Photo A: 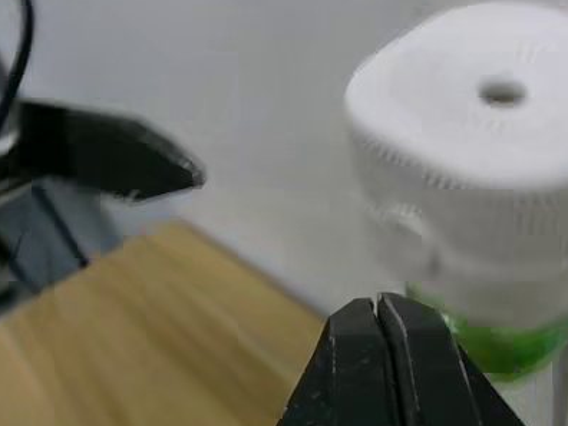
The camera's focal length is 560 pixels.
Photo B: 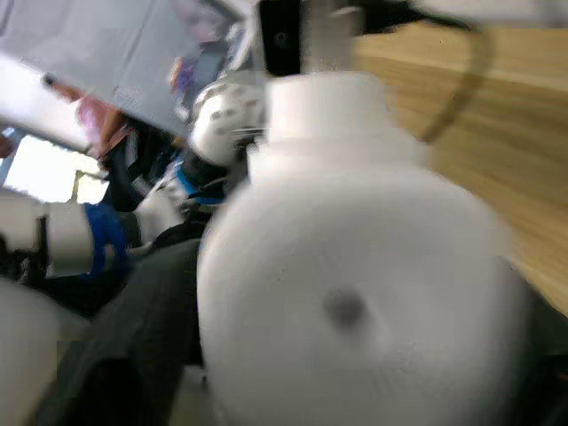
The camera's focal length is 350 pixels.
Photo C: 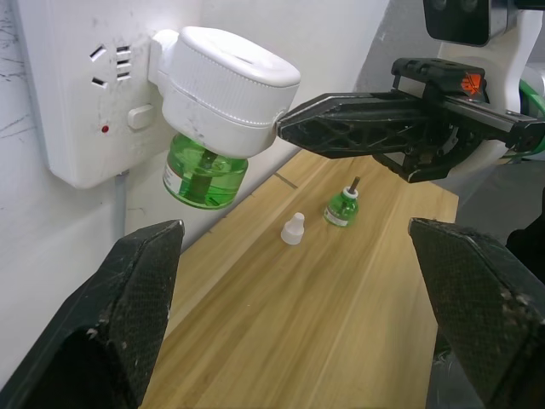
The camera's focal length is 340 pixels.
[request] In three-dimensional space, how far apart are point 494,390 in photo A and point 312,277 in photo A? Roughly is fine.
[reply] The distance is about 353 mm.
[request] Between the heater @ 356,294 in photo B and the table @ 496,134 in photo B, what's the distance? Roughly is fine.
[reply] Roughly 315 mm in a straight line.
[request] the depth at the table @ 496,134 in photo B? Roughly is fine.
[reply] The depth is 310 mm.
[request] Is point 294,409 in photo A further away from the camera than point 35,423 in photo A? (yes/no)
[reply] No
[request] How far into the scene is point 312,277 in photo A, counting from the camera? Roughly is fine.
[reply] 420 mm or so.
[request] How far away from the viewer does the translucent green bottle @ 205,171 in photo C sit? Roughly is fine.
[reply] The depth is 155 mm.
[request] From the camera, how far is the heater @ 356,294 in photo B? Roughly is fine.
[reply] It's roughly 65 mm from the lens.
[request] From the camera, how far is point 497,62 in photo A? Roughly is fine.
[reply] Estimated at 116 mm.
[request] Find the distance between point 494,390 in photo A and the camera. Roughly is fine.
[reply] The camera is 68 mm from point 494,390 in photo A.
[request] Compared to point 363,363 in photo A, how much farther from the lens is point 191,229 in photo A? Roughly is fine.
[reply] Around 524 mm, I think.
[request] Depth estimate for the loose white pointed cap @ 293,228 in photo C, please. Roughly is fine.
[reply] Maybe 419 mm.
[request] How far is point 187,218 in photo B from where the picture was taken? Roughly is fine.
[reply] Looks like 329 mm.
